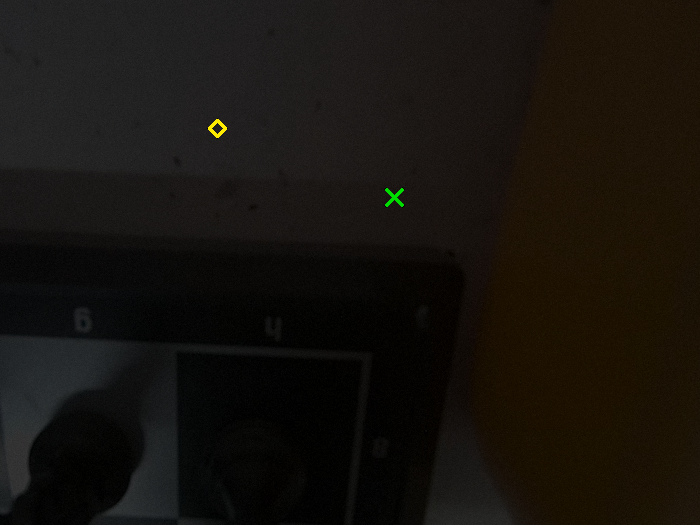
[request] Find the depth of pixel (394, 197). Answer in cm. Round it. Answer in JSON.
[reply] {"answer_cm": 10}
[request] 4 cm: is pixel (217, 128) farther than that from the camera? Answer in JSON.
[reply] {"answer": true}
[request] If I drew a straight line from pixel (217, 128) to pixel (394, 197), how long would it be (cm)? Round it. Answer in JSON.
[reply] {"answer_cm": 3}
